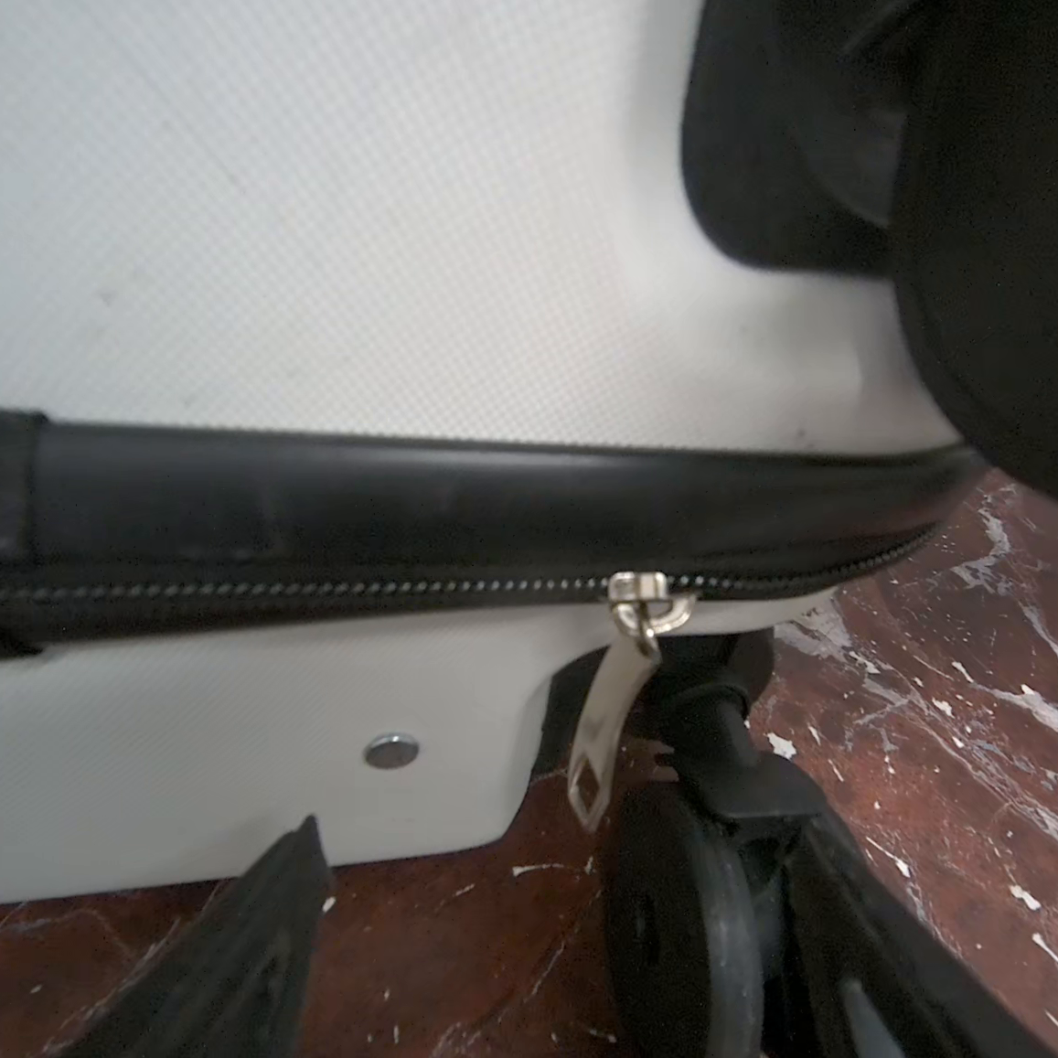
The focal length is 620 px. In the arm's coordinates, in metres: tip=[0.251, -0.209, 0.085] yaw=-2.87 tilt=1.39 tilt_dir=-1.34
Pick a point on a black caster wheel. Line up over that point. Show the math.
Black caster wheel: at (684, 945)
Where the gripper would land: (481, 1043)
Offset right in the image ≈ 0.035 m
Offset up in the image ≈ 0.005 m
Image right, in the arm's axes = (cos(yaw), sin(yaw)) = (cos(-2.87), sin(-2.87)) = (-0.963, -0.268)
Image up, in the arm's axes = (-sin(yaw), cos(yaw)) = (0.268, -0.963)
Move = offset right × image right + offset up × image up = 0.035 × (-0.963, -0.268) + 0.005 × (0.268, -0.963) = (-0.032, -0.014) m
New position = tip + move = (0.251, -0.209) + (-0.032, -0.014) = (0.219, -0.223) m
Distance to move = √((-0.032)² + (-0.014)²) = 0.035 m
Already lined up (within 0.02 m)? 0.035 ≥ 0.02, so no
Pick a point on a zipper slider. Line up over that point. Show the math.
Zipper slider: at (647, 614)
Where the gripper would land: (481, 1043)
Offset right in the image ≈ 0.008 m
Offset up in the image ≈ 0.020 m
Image right, in the arm's axes = (cos(yaw), sin(yaw)) = (cos(-2.87), sin(-2.87)) = (-0.963, -0.268)
Image up, in the arm's axes = (-sin(yaw), cos(yaw)) = (0.268, -0.963)
Move = offset right × image right + offset up × image up = 0.008 × (-0.963, -0.268) + 0.020 × (0.268, -0.963) = (-0.002, -0.021) m
New position = tip + move = (0.251, -0.209) + (-0.002, -0.021) = (0.249, -0.230) m
Distance to move = √((-0.002)² + (-0.021)²) = 0.021 m
Already lined up (within 0.02 m)? 0.021 ≥ 0.02, so no
